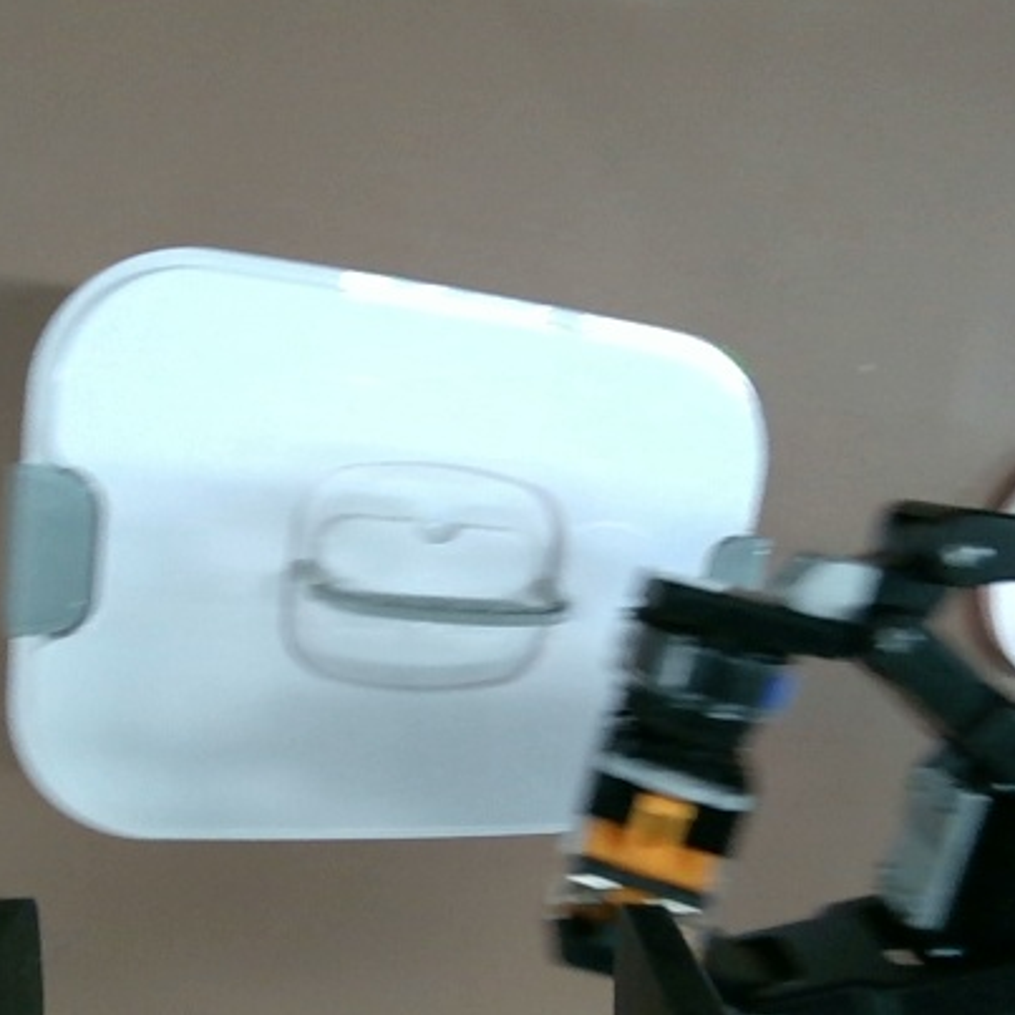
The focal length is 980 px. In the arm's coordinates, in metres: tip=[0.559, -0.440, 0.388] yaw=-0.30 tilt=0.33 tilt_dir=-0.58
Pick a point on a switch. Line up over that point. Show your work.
Switch: at (671, 776)
Going straight down, the gripper lands at: (172, 646)
Gap right in the image ≈ 0.063 m
Gap up in the image ≈ 0.025 m, ignoring height (the point only appears below the landing spot because of the viewpoint)
Image right, in the arm's axes = (cos(yaw), sin(yaw)) = (cos(-0.30), sin(-0.30)) = (0.955, -0.296)
Image up, in the arm's axes = (-sin(yaw), cos(yaw)) = (0.296, 0.955)
Move = gap right × image right + gap up × image up = 0.063 × (0.955, -0.296) + 0.025 × (0.296, 0.955) = (0.068, 0.005) m
Target = tip + move = (0.559, -0.440) + (0.068, 0.005) = (0.627, -0.435) m
Length of the move = √(0.068² + 0.005²) = 0.068 m
Lined up before the move (within 0.02 m)? 0.068 ≥ 0.02, so no
